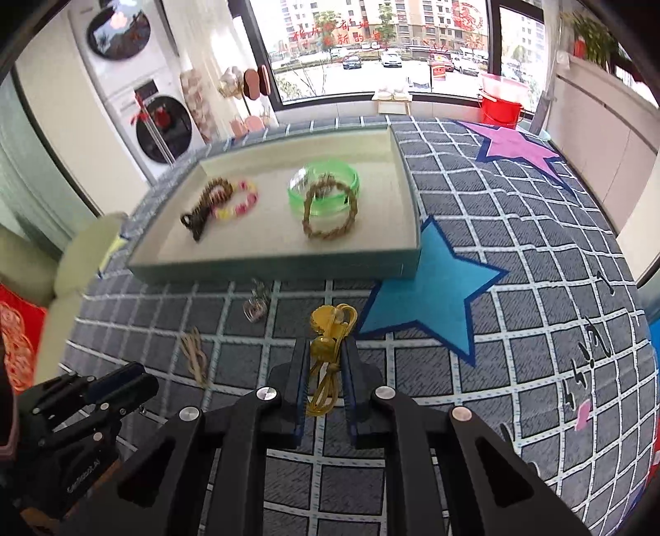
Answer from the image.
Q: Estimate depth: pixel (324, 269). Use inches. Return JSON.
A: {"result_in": 7.3}
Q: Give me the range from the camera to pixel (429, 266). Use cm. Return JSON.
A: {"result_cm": 18.9}
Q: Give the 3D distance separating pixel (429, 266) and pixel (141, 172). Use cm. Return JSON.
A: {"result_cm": 160.2}
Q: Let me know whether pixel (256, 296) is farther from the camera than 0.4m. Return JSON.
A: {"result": false}
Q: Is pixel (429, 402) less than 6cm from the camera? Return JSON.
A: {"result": false}
